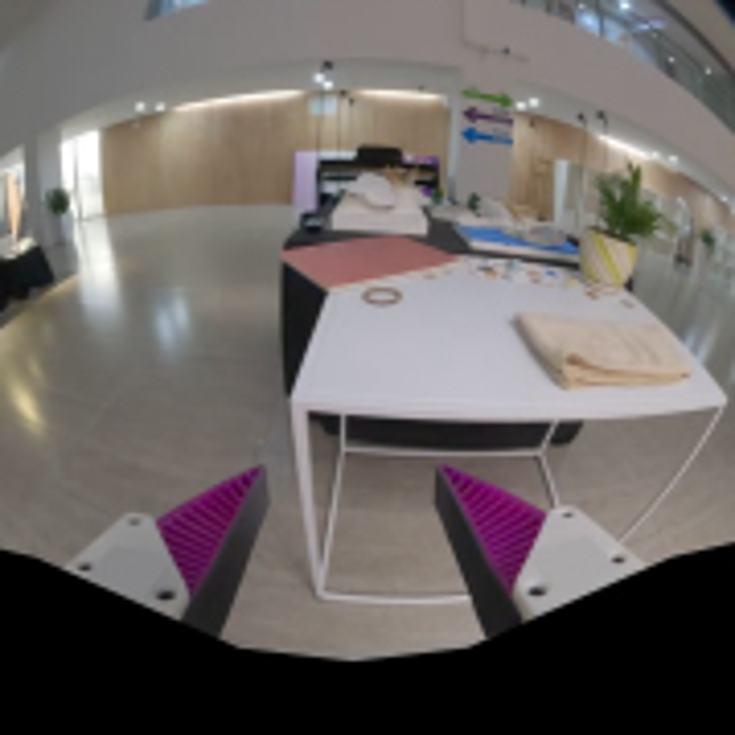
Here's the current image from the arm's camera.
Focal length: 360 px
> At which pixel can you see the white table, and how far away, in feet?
<449, 351>, 1.7 feet
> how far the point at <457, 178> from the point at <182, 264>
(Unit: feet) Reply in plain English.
Approximately 9.7 feet.
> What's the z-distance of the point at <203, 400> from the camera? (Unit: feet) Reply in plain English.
Maybe 5.1 feet.
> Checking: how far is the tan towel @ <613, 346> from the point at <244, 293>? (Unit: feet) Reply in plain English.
About 8.2 feet apart.
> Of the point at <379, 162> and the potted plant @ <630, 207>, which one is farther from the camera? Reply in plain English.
The point at <379, 162> is more distant.
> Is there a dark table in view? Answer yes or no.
Yes.
